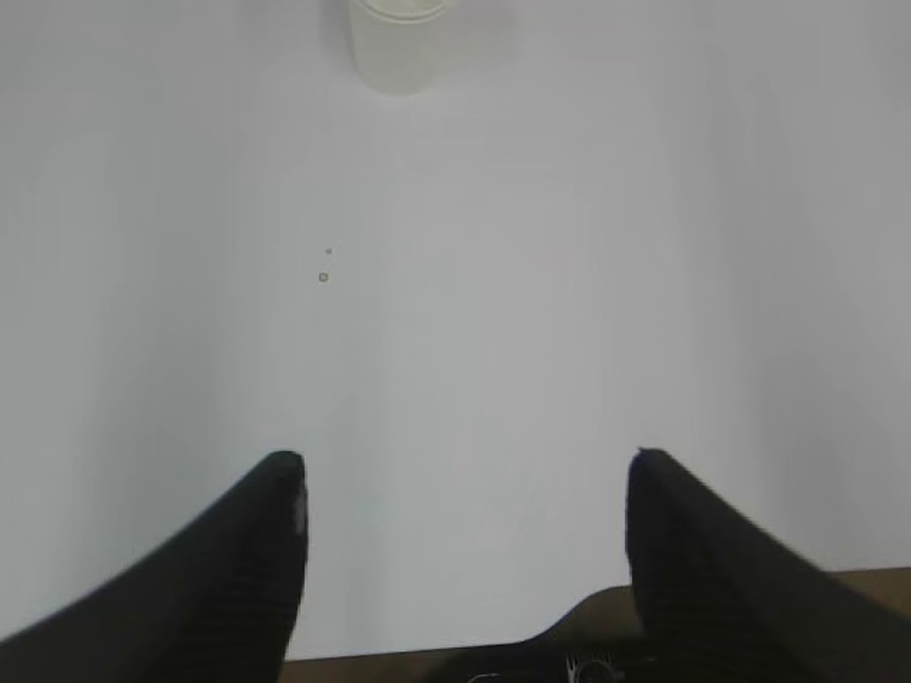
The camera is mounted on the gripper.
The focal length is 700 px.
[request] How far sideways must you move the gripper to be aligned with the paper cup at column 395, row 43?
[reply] 0.041 meters to the left
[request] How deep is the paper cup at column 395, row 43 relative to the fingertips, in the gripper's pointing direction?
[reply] around 0.348 meters
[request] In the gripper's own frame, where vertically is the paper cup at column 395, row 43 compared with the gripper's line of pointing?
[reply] 0.076 meters up
